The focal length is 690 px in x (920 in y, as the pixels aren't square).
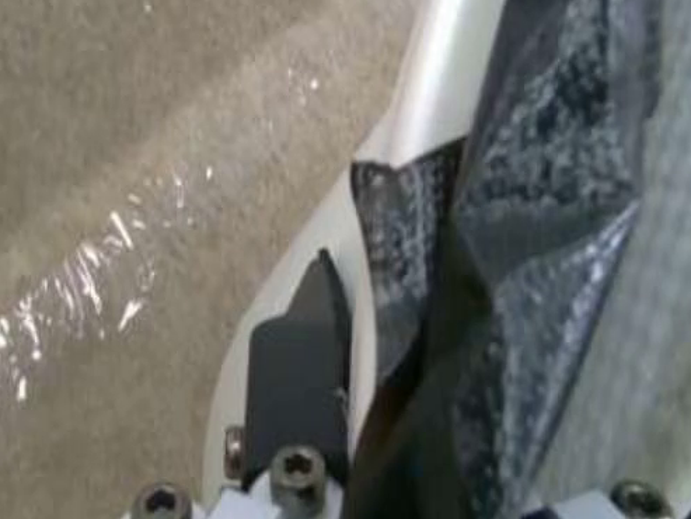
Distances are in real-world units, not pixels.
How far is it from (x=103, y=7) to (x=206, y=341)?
209 mm

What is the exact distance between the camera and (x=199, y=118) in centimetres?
52.0

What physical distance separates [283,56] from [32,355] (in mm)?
296

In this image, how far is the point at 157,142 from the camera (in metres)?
0.49

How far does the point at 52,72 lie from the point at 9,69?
2.9 centimetres

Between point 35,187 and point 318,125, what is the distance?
24.2cm

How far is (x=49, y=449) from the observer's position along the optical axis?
0.38 metres

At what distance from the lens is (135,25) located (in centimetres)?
51.7

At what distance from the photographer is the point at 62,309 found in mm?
409

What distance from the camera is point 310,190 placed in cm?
55.3

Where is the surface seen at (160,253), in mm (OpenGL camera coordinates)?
(-127, 3, -461)

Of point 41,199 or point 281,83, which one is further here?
point 281,83

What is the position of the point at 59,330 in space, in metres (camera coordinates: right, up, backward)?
(-0.174, -0.032, -0.403)

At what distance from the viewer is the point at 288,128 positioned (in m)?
0.56

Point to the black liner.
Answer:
(540,125)

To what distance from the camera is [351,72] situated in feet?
2.08
